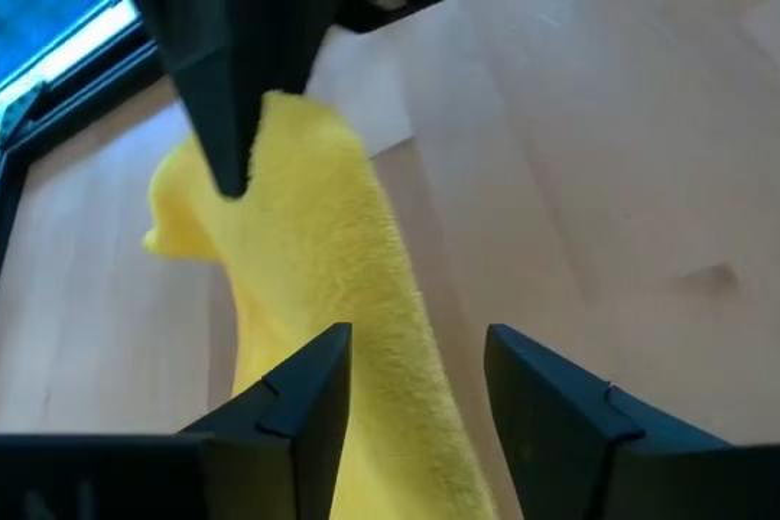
The move that takes the tool tip to the yellow towel near x=400, y=471, in its own frame, is 0.5 centimeters to the left, 2.9 centimeters down and 0.9 centimeters back.
